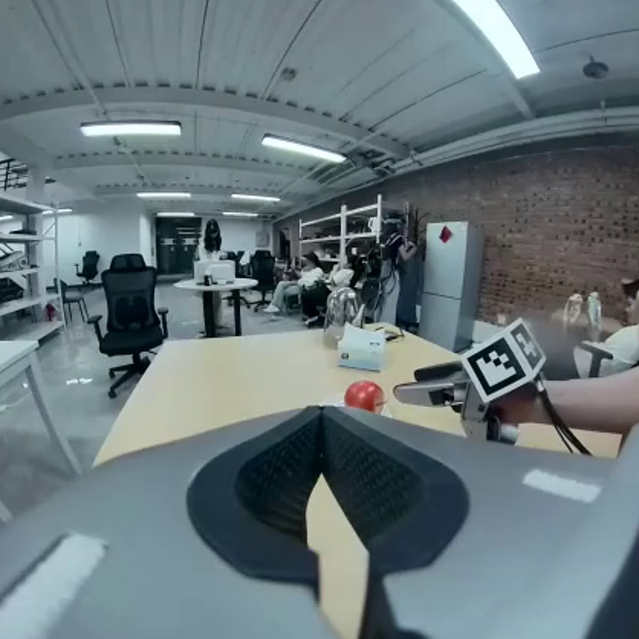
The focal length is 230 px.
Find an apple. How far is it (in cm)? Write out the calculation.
Location: (361, 395)
Edges: (346, 391), (384, 399)
Size in the image = √((384 - 346)² + (399 - 391)²) = 39 px
True size ≈ 7.3 cm
Depth = focal length · true size / size in the image = 230 · 7.3 / 39 = 43.1 cm
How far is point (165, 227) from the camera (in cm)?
478.4
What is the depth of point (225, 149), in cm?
323.1
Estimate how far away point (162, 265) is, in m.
4.87
